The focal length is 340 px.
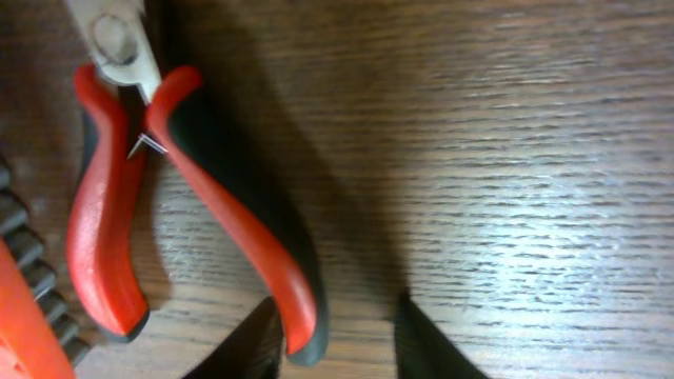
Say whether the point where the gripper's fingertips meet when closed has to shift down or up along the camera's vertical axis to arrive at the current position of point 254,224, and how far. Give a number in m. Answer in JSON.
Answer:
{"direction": "up", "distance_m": 0.027}

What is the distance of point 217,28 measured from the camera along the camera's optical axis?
66 millimetres

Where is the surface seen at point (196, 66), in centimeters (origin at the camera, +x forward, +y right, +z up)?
(7.0, -2.8, 2.5)

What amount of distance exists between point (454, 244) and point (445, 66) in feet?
0.137

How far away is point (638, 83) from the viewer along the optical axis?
61mm

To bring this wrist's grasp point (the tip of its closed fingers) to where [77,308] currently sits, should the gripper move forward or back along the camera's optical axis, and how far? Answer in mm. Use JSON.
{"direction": "forward", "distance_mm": 21}

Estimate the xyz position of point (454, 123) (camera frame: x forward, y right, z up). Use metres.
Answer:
(0.069, 0.024, 0.013)

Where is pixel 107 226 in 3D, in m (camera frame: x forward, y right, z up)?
(0.086, -0.057, -0.010)

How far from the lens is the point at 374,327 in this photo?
0.329ft

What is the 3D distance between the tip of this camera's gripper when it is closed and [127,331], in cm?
6.1

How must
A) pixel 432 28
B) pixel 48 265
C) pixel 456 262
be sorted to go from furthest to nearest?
pixel 48 265
pixel 456 262
pixel 432 28

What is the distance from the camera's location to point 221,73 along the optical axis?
0.230 feet

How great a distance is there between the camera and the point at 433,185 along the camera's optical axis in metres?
0.076

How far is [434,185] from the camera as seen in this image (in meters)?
0.076

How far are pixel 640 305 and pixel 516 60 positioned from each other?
71 millimetres

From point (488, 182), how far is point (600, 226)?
2.8 centimetres

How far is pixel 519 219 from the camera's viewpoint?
77mm

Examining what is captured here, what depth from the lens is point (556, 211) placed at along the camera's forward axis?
74mm

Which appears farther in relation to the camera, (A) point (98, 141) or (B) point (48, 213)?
(B) point (48, 213)

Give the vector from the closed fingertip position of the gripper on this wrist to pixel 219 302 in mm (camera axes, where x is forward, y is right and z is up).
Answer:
(11, -35, -1)

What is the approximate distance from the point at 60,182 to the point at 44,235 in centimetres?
2.3

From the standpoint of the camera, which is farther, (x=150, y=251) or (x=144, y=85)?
(x=150, y=251)

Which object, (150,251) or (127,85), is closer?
(127,85)

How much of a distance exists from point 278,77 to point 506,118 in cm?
4.6

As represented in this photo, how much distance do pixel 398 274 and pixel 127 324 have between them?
3.14 inches

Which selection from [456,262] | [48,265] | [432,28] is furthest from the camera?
[48,265]

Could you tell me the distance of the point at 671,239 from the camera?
0.243 feet
